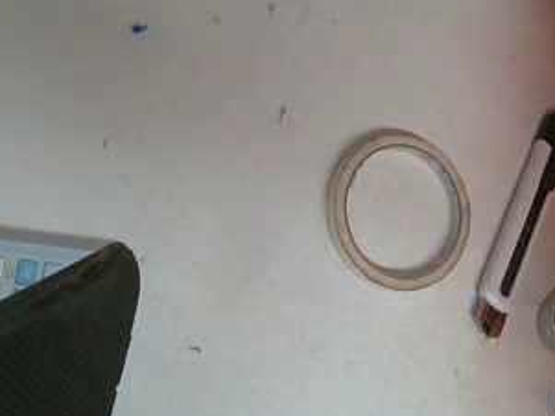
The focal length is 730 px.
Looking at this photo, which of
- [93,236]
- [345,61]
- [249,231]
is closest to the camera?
[93,236]

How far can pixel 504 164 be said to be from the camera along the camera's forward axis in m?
0.460

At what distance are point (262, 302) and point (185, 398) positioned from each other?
61 mm

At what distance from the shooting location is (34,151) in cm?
35.8

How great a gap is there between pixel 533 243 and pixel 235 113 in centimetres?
20.8

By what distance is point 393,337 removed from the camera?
41.3 centimetres

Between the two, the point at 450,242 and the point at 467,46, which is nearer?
the point at 450,242

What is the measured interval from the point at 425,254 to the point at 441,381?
75 mm

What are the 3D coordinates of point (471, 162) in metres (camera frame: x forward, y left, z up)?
(0.450, -0.123, 0.029)

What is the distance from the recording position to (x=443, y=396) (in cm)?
41.9

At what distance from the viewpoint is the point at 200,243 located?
38.1 cm

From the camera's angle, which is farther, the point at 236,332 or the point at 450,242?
the point at 450,242

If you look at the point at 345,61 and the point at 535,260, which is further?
the point at 535,260

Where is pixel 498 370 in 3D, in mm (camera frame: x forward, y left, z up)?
(436, -136, -100)

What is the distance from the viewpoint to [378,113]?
16.96 inches

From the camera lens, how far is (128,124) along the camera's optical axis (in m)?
0.376

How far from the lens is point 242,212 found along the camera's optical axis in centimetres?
39.1

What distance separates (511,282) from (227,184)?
18.6 cm

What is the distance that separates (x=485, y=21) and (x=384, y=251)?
0.587ft

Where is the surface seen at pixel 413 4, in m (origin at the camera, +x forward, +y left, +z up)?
(0.452, -0.087, 0.131)

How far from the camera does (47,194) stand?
1.173 feet

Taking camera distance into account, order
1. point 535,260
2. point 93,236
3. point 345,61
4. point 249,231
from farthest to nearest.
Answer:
point 535,260 > point 345,61 > point 249,231 > point 93,236

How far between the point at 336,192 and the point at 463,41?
0.145 metres
